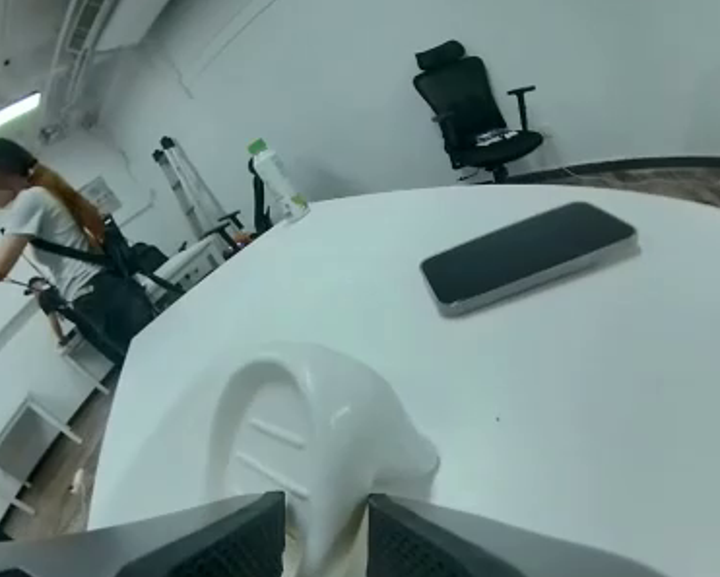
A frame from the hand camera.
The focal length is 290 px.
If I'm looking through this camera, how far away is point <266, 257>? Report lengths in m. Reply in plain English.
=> Roughly 0.55 m.
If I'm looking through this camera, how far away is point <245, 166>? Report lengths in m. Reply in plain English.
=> I'd say 2.97 m.
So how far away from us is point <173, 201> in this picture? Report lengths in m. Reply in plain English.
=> The depth is 3.51 m.
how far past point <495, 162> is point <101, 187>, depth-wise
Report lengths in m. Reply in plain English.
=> Roughly 1.19 m farther from the camera.
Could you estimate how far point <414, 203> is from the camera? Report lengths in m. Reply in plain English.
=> Roughly 0.45 m from the viewpoint.
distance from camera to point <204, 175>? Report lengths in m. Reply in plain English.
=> Point <204, 175> sits about 3.17 m away.
